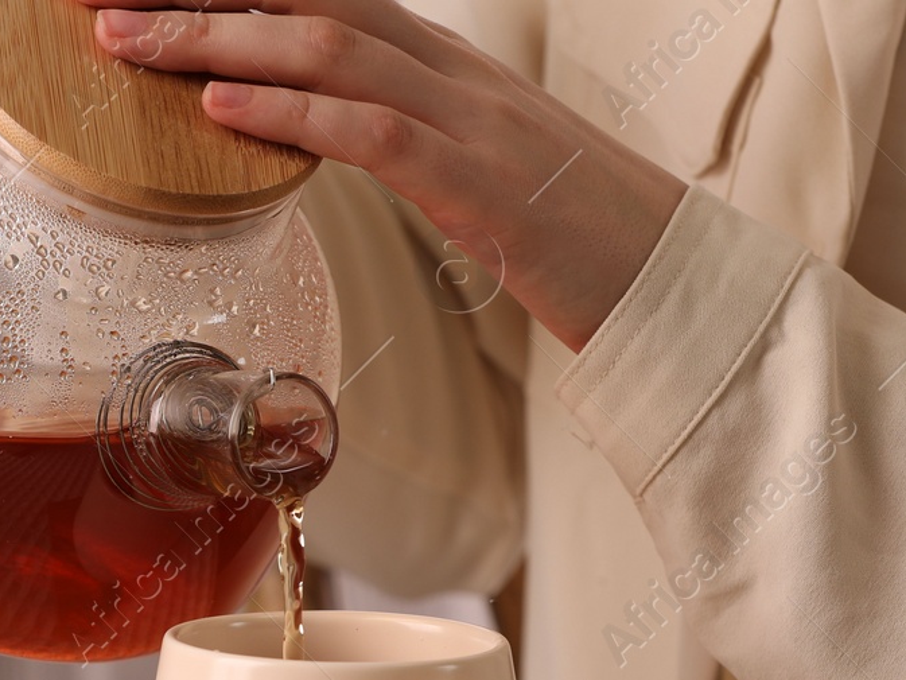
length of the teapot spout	57 mm
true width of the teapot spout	36 mm
